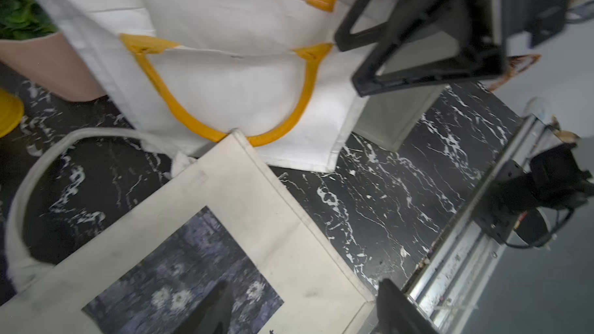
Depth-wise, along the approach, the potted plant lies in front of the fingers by 254 millimeters.
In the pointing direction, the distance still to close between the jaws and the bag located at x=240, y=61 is 198 millimeters.
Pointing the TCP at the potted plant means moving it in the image up.
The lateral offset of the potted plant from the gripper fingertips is 335 millimeters left.
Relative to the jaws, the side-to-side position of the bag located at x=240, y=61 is 72 millimeters left.
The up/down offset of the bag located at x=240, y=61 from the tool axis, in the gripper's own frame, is 77 millimeters up.
